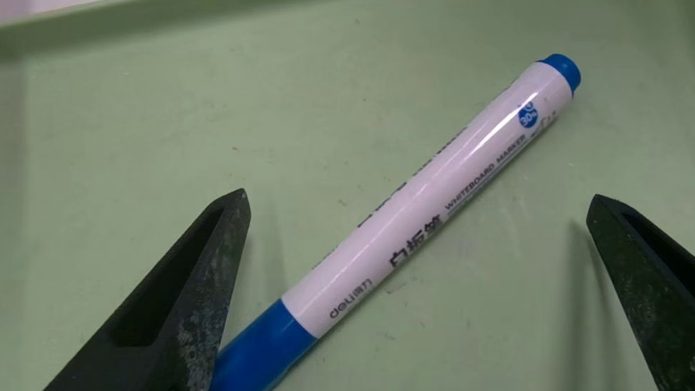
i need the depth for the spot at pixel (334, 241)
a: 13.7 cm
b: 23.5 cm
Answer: a
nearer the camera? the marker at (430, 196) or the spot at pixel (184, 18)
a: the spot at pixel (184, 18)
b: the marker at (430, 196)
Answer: b
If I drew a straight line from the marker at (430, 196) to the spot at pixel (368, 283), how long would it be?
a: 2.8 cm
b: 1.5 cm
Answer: a
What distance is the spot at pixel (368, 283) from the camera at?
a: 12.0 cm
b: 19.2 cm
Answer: a
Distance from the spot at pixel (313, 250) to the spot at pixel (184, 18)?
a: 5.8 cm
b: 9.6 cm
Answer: b
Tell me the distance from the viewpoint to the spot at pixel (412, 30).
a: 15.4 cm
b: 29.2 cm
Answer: a
